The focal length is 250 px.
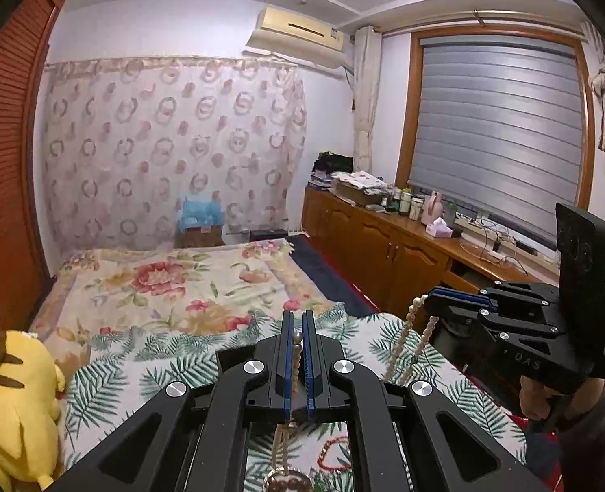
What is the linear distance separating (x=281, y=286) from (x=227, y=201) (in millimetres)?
1229

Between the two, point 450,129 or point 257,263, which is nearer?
point 257,263

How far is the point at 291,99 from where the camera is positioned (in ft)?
6.428

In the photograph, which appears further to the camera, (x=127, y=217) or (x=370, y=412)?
(x=127, y=217)

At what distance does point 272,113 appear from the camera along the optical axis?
1937 mm

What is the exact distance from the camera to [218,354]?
325mm

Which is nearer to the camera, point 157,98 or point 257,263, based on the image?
point 257,263

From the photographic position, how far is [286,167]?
2189mm

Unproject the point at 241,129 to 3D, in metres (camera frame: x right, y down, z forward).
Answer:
(-0.504, -0.977, 1.884)

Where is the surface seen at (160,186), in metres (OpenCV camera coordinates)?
(-1.130, -0.488, 1.729)

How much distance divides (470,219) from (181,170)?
2216mm

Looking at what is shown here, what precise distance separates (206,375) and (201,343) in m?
0.426

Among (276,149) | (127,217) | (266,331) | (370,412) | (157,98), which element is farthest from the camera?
(276,149)

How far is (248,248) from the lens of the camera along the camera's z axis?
1433mm

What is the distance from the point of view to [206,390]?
70 mm

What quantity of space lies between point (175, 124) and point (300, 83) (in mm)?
1149

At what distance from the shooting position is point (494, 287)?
0.171 meters

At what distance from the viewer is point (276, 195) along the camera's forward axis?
2237 mm

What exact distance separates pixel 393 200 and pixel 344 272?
0.701 m

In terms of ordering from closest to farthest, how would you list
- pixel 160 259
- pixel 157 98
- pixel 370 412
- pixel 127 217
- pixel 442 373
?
1. pixel 370 412
2. pixel 442 373
3. pixel 160 259
4. pixel 157 98
5. pixel 127 217

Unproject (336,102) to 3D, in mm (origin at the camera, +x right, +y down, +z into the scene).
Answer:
(335, -1423, 2173)

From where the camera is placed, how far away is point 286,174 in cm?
221.4

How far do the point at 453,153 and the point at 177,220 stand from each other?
2.263m
